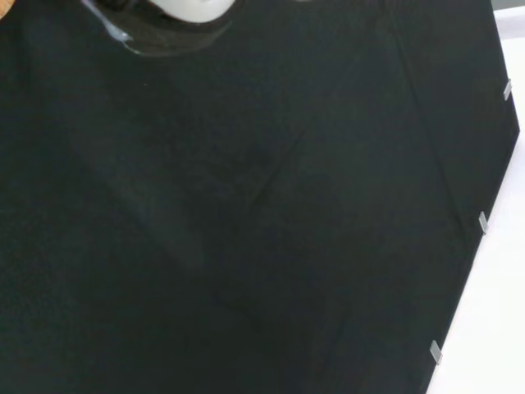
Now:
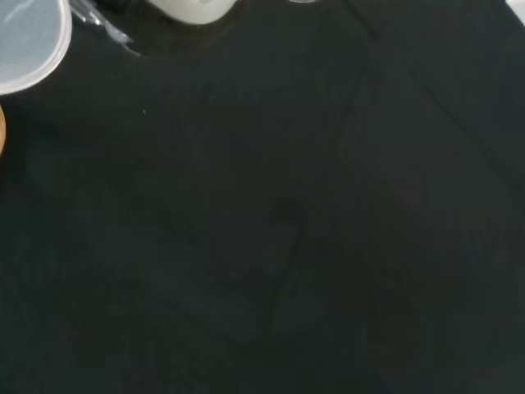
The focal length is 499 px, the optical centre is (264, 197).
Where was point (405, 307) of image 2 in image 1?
[332, 277]
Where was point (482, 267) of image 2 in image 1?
[401, 257]
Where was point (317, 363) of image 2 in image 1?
[248, 309]
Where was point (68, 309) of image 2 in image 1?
[35, 199]
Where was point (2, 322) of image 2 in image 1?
out of view
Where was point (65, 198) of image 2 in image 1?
[58, 80]
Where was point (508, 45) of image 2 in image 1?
[482, 62]
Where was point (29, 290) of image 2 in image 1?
[0, 168]
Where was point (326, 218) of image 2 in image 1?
[293, 177]
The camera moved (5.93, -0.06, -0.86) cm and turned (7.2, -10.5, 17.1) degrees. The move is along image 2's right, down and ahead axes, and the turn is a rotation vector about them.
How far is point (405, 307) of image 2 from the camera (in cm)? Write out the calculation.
Match in image 1: (332, 277)
Lens distortion: small
Without the rotation = (332, 277) rotated by (-7.2, 10.5, -17.1) degrees = (463, 308)
Shift in x = 463 - 405 = 58 px
Pixels from centre = 463 - 264 = 199 px
Depth = (focal length * move right - pixels from centre * move ahead) / shift = (499 * 5.93 - 199 * (-0.86)) / 58 = (2959.07 - (-171.14)) / 58 = 3130.21 / 58 = 54.0 cm
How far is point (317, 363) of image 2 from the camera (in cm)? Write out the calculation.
Match in image 1: (248, 309)
Lens distortion: small
Without the rotation = (248, 309) rotated by (-7.2, 10.5, -17.1) degrees = (385, 365)
Shift in x = 385 - 317 = 68 px
Pixels from centre = 385 - 264 = 121 px
Depth = (focal length * move right - pixels from centre * move ahead) / shift = (499 * 5.93 - 121 * (-0.86)) / 68 = (2959.07 - (-104.06)) / 68 = 3063.13 / 68 = 45.0 cm
